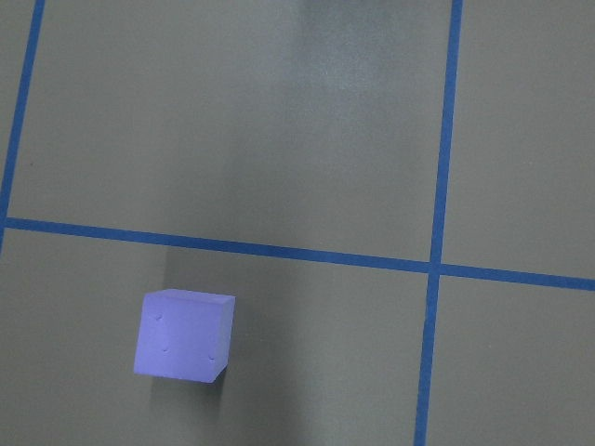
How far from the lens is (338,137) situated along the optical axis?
393mm

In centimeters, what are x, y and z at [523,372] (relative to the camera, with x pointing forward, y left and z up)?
(37.0, -19.5, -13.0)

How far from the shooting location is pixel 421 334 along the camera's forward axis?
0.376 meters

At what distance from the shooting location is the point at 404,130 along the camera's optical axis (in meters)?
0.391

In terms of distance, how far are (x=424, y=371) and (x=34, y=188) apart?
391 millimetres

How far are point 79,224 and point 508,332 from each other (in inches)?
15.60

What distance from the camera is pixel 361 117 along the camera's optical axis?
393 mm

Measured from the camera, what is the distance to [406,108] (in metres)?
0.393

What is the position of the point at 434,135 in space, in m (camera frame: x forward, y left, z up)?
(0.390, -0.124, 0.078)

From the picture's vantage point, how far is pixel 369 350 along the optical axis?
0.376 meters

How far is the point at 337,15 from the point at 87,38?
23.9cm

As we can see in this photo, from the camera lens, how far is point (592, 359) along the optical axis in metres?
0.368

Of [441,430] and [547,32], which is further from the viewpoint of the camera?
[547,32]

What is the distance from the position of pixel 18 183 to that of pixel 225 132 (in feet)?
0.657

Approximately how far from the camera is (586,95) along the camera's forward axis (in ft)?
1.269

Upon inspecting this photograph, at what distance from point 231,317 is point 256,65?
233mm

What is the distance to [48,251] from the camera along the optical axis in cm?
39.4

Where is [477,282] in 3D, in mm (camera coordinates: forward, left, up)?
(378, -158, -53)

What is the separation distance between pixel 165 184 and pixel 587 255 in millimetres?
382
